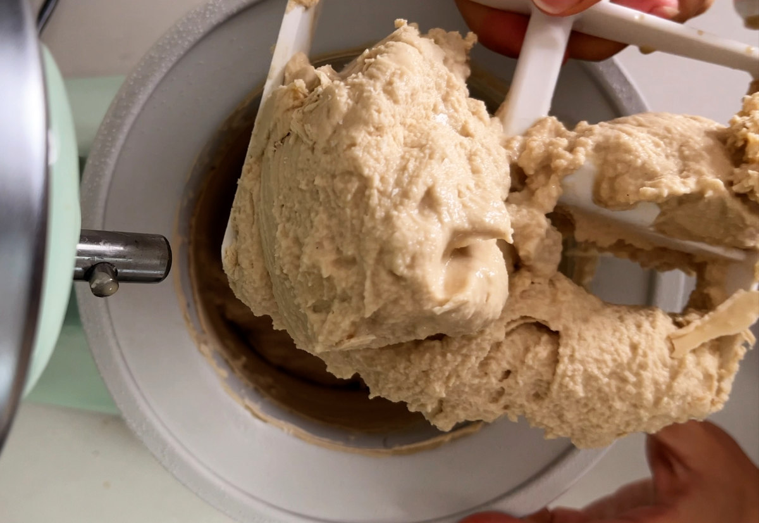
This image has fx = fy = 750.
- Does the metal lever at 121,259 lie farther from the camera than the beige dough mass at 375,200?
- Yes
- What depth would a depth sensor at the camera report for the white plastic handle at 535,71 in mm?
- About 271 mm
- How far away does the surface at 164,414 sit from the point where this was shot in mm?
- About 292 mm
- How far apart, point to point, are the metal lever at 121,259 and the beige dough mass at 375,200 in mm?
- About 94 mm
- Say how much deeper the surface at 159,419 sits than the surface at 486,286. Answer in mm.
- About 65 mm
- What distance is the surface at 484,197 from the camera at in mm?
- About 225 mm
- The white plastic handle at 535,71 is how far from the surface at 486,286 in mm?
- About 93 mm
